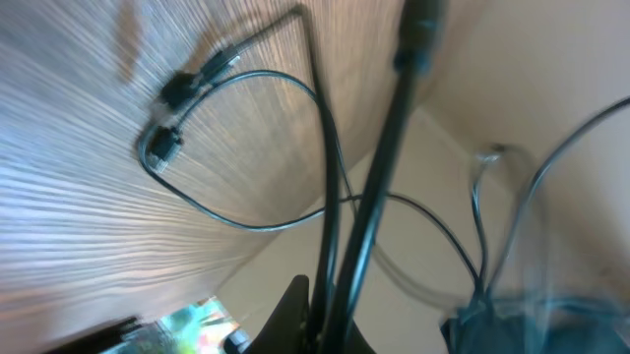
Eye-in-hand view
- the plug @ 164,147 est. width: 1.6 cm
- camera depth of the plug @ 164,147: 19.8 cm
